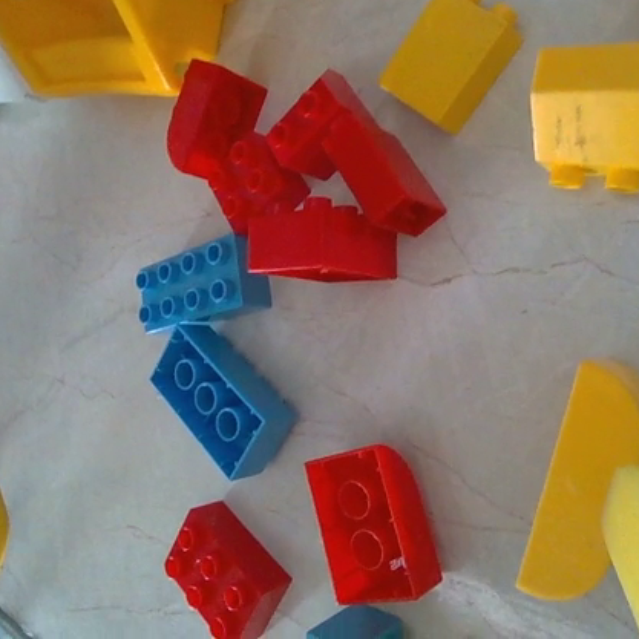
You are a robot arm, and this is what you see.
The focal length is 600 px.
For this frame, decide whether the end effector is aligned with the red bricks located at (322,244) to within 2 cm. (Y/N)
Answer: Y
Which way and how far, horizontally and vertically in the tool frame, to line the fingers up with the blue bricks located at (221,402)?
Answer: Left: 3.1 cm and down: 8.2 cm
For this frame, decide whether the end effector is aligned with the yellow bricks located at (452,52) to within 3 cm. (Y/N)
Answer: N
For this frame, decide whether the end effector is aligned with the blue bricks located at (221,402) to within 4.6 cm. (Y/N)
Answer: N
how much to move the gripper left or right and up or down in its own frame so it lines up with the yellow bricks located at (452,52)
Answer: Right: 5.1 cm and up: 5.0 cm
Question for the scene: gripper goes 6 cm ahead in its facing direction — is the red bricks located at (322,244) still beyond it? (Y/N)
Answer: Y
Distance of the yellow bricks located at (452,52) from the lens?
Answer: Roughly 20.1 cm
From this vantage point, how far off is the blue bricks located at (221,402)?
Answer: Roughly 24.4 cm
